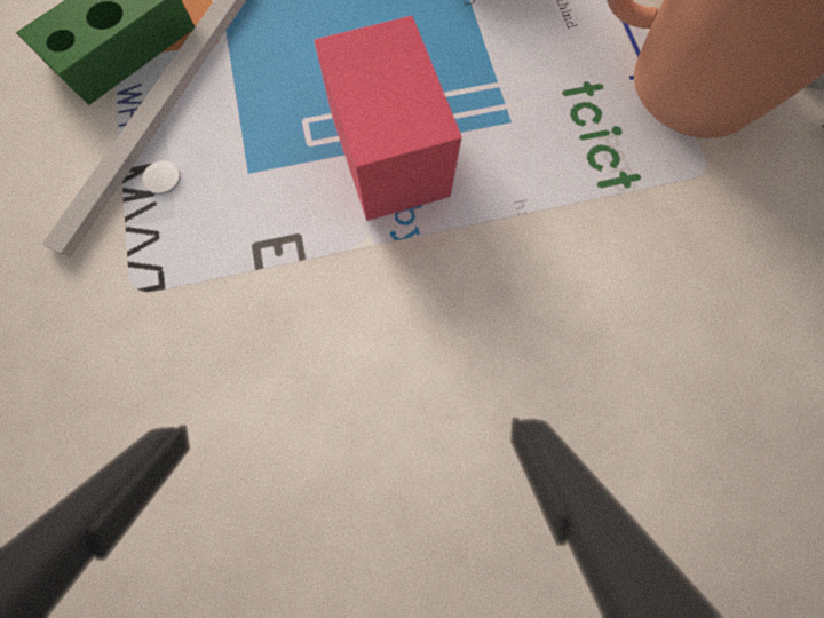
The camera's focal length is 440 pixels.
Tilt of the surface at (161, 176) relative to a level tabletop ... 0 degrees
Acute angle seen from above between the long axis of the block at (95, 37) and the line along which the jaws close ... 45 degrees
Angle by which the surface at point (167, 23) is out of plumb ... 0 degrees
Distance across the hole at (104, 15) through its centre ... 2.0 centimeters
